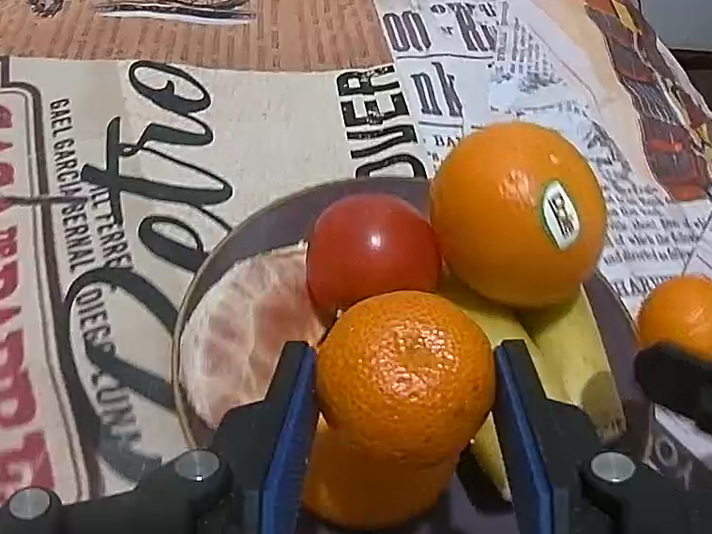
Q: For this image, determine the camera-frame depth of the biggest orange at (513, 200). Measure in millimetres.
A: 179 mm.
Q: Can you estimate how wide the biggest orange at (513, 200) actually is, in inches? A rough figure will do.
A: 2 in.
